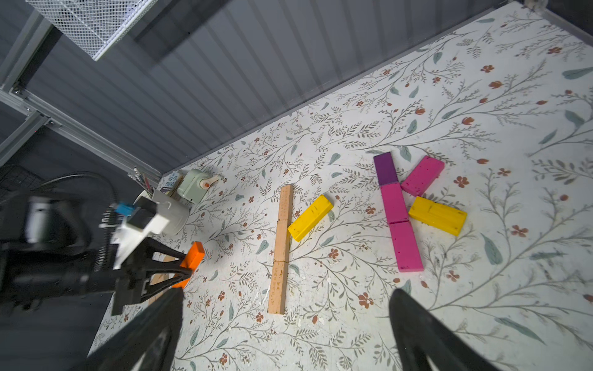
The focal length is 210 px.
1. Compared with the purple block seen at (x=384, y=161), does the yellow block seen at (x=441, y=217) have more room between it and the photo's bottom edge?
no
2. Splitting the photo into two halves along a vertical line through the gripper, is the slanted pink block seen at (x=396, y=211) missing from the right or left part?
left
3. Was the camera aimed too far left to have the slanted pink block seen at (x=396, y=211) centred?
yes
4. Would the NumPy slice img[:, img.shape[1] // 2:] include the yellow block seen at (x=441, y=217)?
yes
